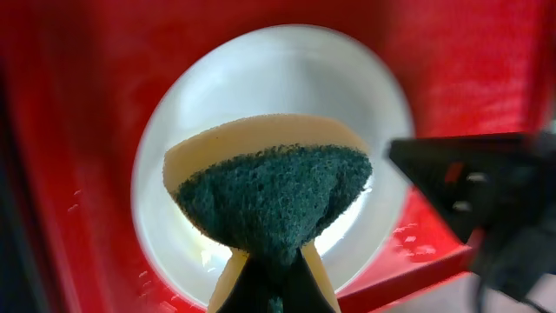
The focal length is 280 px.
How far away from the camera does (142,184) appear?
0.162 meters

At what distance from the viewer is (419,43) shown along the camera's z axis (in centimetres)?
21.7

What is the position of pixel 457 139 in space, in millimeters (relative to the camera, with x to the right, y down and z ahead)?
(117, -11, 183)

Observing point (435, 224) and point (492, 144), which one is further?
point (435, 224)

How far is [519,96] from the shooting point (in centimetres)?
28.0

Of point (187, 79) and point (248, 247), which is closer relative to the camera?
point (248, 247)

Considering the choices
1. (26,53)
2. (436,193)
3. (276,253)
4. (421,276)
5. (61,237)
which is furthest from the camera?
(421,276)

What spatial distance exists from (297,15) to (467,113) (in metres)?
0.186

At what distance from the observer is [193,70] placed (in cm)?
16.0

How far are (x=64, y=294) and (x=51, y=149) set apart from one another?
81 mm

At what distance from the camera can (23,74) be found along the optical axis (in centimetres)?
13.1

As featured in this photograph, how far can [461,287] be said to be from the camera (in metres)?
0.308

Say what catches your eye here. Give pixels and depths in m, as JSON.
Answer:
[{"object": "sponge", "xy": [270, 188], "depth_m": 0.074}]

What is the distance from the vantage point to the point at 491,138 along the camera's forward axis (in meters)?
0.169

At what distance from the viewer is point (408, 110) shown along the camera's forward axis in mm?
228

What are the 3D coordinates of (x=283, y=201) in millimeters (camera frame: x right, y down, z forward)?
(1, 12, 74)

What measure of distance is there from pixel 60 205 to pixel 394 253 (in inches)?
10.07

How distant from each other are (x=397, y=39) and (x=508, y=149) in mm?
106
